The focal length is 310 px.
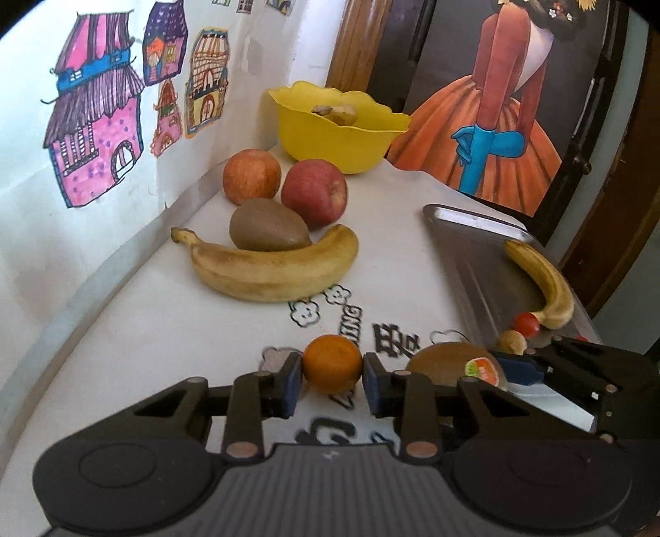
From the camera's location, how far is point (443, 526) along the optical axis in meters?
0.04

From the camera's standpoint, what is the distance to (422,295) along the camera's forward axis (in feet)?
0.89

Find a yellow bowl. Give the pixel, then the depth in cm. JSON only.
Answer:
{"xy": [338, 136], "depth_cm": 36.3}

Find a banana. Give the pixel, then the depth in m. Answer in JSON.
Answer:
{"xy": [268, 273], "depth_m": 0.204}

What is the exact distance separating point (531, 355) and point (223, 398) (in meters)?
0.17

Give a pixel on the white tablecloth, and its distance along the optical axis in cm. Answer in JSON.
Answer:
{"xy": [144, 331], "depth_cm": 17.2}

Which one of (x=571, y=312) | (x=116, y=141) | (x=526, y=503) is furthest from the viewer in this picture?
(x=571, y=312)

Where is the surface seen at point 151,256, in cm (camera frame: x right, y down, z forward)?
(-14.9, -2.6, 22.3)

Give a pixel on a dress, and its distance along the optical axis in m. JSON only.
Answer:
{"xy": [491, 124], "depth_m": 0.711}

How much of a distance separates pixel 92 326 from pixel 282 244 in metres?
0.15

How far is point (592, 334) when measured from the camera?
0.27 meters

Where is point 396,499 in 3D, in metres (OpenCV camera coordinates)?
(0.012, 0.038, 0.045)

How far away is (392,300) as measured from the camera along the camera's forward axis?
0.26 m

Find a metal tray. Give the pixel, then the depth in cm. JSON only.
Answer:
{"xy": [474, 256], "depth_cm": 35.2}

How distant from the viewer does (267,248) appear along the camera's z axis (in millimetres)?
230

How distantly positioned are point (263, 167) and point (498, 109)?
0.78 m

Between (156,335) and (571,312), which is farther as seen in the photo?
(571,312)

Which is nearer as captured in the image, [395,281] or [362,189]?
[395,281]

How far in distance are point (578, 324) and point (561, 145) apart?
0.84m

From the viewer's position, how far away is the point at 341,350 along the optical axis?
0.484 feet

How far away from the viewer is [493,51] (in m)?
0.56

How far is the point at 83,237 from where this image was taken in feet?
0.43
